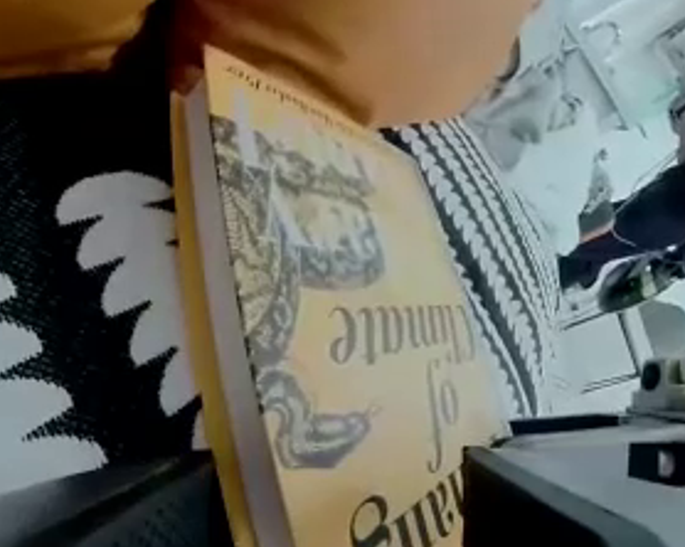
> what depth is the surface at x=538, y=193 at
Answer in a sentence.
The range from the camera to the surface at x=538, y=193 is 670 millimetres.
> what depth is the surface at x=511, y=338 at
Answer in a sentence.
The range from the camera to the surface at x=511, y=338 is 367 millimetres.
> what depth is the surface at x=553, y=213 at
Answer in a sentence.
The range from the camera to the surface at x=553, y=213 is 716 millimetres.
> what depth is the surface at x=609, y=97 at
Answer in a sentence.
The range from the camera to the surface at x=609, y=97 is 1040 millimetres.
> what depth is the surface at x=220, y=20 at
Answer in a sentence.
The range from the camera to the surface at x=220, y=20 is 142 millimetres.
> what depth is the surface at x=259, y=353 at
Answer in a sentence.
The range from the camera to the surface at x=259, y=353 is 100 millimetres.
